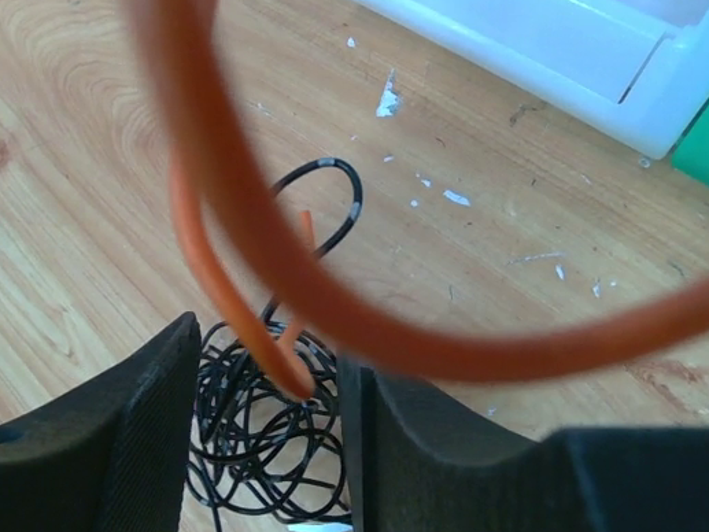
Question: What's the z-distance of the spot at pixel 122,521 from the camera in centimeters?
Answer: 7.6 centimetres

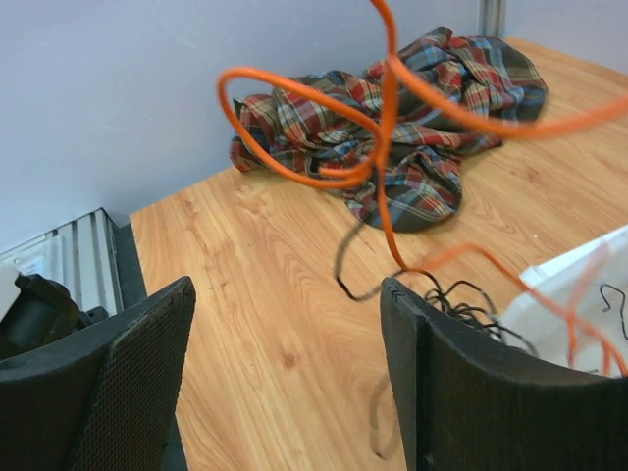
Question: What's the z-distance of the spot at pixel 133,296 from the camera in centimeters?
Answer: 51.5 centimetres

